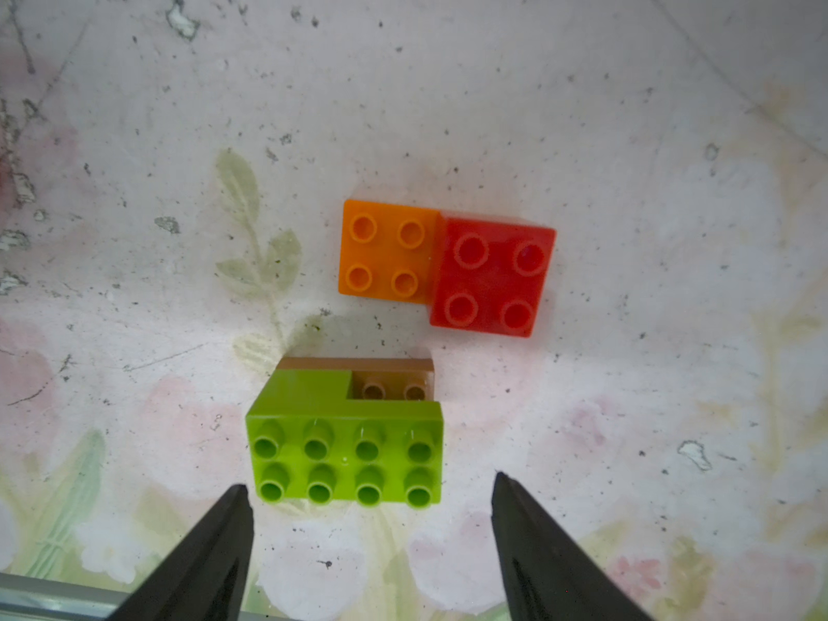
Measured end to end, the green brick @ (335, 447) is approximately 6.2 cm.
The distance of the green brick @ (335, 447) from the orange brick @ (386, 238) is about 6.6 cm.
